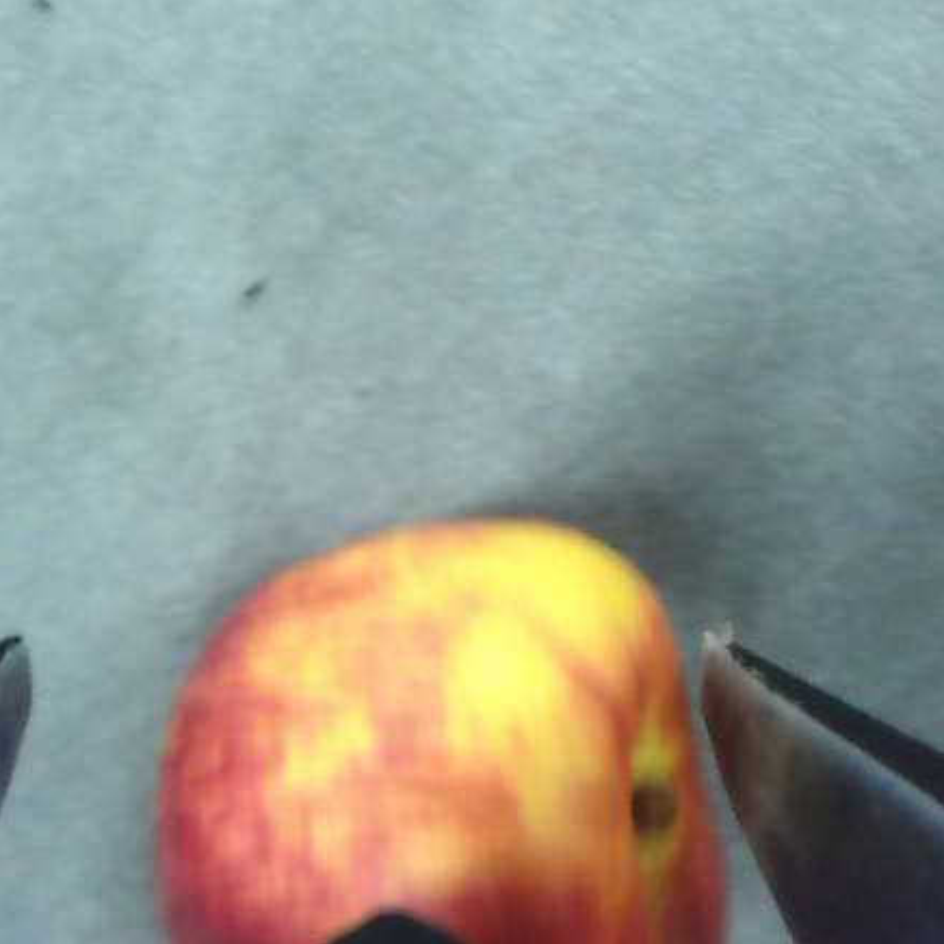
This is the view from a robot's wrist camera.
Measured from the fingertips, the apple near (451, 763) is 38 millimetres away.
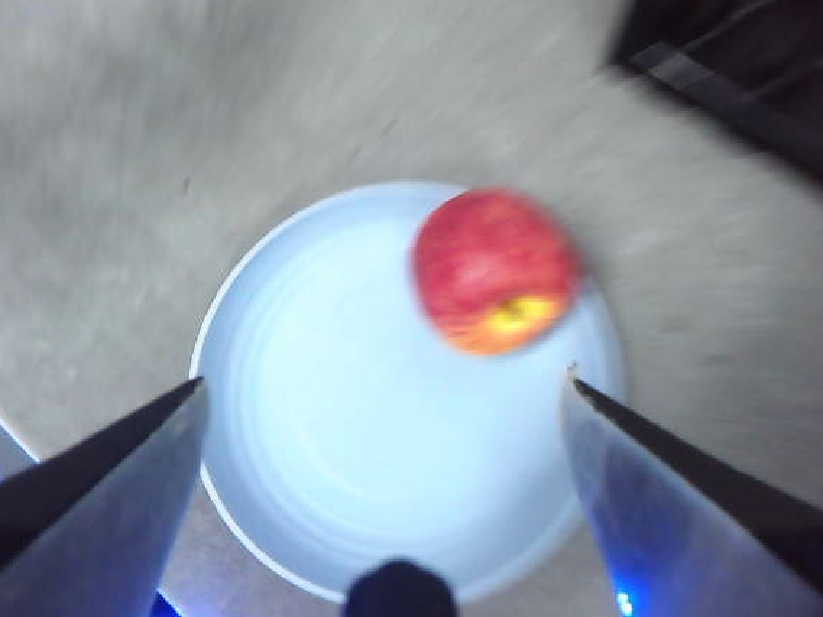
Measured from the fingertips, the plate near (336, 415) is 198 millimetres away.
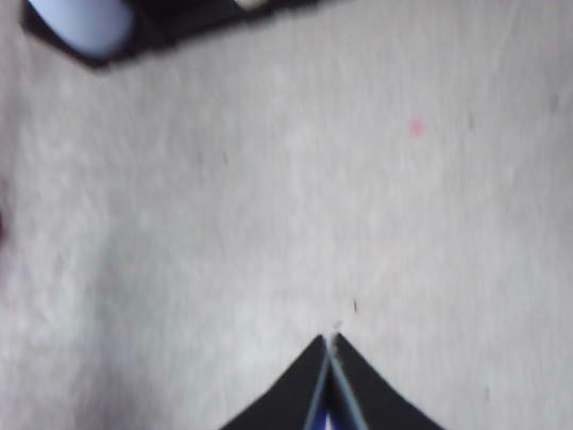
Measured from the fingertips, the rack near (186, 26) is 375 millimetres away.
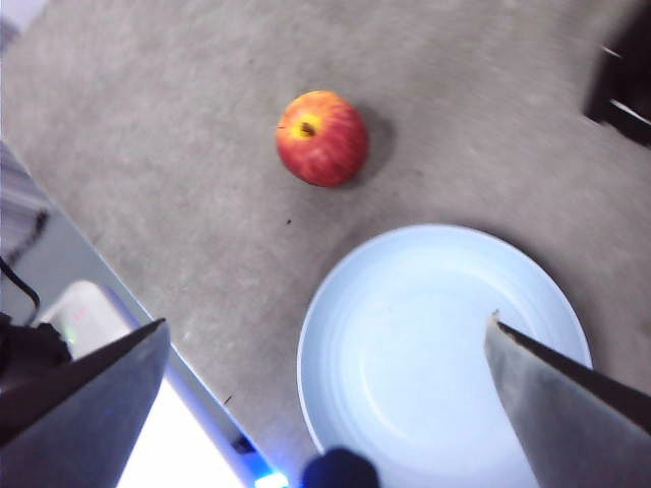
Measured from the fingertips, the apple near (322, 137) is 236 millimetres away.
